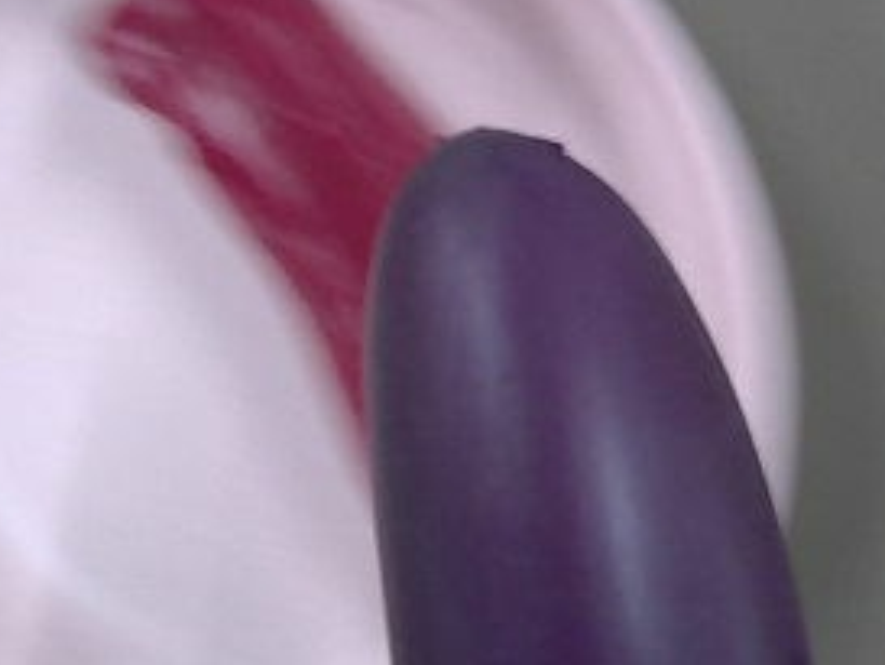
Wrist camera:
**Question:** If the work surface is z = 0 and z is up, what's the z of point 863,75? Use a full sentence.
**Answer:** Measured up from the work surface, point 863,75 is at 0 mm.

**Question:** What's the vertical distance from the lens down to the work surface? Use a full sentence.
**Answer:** The camera is 267 mm above the work surface.

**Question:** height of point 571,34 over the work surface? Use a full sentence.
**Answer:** Point 571,34 is 16 mm above the work surface.

